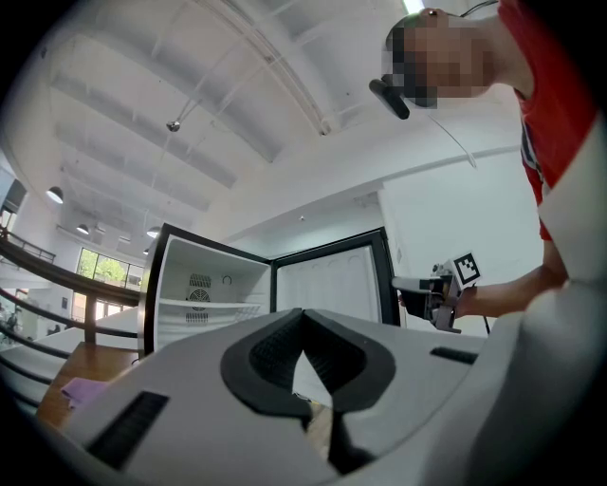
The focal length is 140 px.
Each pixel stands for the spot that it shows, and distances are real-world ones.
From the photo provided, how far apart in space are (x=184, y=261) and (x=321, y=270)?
45.9 centimetres

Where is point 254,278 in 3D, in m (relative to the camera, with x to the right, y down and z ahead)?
(-0.210, 0.161, 0.588)

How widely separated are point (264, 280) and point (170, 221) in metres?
5.924

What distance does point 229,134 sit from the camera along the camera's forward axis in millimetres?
2076

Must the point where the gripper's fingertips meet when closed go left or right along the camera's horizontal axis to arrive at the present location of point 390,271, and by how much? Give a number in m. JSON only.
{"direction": "right", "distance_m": 0.207}

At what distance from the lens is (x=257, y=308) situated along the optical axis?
21.33 inches

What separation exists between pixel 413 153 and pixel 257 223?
246.4cm

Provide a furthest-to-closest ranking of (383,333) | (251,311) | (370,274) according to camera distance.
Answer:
(251,311) → (370,274) → (383,333)

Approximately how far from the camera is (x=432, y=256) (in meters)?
1.020

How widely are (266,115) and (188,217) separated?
4.287m

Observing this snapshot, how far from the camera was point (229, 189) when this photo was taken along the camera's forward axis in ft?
11.393

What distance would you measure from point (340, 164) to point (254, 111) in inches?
68.59

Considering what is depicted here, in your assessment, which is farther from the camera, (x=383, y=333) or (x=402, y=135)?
(x=402, y=135)

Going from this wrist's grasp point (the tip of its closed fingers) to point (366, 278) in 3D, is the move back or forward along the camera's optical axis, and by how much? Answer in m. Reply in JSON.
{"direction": "forward", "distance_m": 0.249}

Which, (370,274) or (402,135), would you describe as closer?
(370,274)

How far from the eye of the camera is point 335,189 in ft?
5.647

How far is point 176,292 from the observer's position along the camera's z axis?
39.1 centimetres

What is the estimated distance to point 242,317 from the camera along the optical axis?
22.05 inches

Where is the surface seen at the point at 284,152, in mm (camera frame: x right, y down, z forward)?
(-395, -1822, 2644)

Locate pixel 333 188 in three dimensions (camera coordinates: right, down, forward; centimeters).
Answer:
(38.1, -67.3, 173.8)

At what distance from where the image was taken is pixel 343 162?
1.764m

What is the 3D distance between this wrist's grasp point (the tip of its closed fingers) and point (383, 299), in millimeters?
287

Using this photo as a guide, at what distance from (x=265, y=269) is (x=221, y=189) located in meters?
3.895

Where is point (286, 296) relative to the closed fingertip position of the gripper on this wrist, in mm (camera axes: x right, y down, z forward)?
(-67, 147, 385)

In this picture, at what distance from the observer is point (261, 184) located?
8.850 feet

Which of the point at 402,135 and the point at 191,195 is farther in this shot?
the point at 191,195

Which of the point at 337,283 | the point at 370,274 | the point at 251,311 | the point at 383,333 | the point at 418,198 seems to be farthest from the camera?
the point at 418,198
